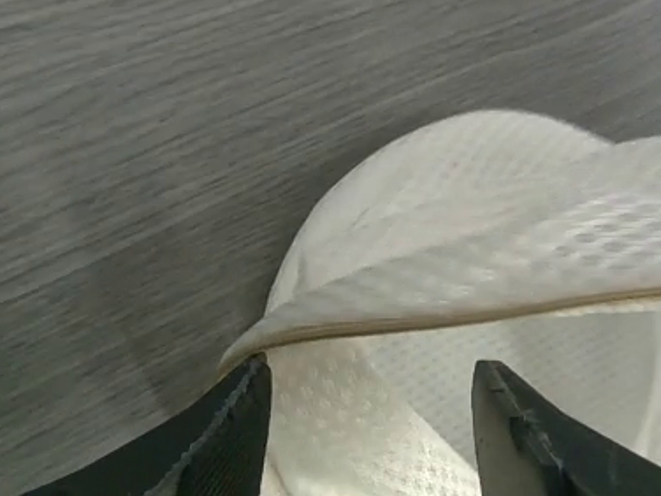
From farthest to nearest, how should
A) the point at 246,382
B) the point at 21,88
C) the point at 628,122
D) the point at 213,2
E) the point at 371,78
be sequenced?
the point at 628,122 → the point at 371,78 → the point at 213,2 → the point at 21,88 → the point at 246,382

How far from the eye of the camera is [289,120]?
213 mm

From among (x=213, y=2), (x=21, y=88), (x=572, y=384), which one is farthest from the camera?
(x=572, y=384)

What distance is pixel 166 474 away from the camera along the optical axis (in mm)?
82

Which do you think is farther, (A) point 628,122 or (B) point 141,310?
(A) point 628,122

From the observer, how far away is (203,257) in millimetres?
202

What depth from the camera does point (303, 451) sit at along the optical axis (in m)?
0.203

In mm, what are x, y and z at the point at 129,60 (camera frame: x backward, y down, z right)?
(-194, -50, -54)

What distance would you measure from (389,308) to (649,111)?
174 mm

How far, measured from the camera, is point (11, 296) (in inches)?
7.10

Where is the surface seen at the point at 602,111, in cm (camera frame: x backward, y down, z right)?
(-27.1, -5.5, 10.9)

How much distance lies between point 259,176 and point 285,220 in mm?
15

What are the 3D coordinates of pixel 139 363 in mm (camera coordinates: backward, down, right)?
(-193, 32, -52)

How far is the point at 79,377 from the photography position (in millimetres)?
187

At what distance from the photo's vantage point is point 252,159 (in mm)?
208

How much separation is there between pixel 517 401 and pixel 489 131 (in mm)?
146

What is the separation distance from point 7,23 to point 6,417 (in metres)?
0.099

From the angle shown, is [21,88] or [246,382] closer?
[246,382]

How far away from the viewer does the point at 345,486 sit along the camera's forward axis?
20.6 cm

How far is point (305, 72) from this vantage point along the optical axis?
21.6 centimetres

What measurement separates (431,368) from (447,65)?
0.105m

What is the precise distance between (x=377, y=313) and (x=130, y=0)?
108 millimetres

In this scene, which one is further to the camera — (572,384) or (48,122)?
(572,384)
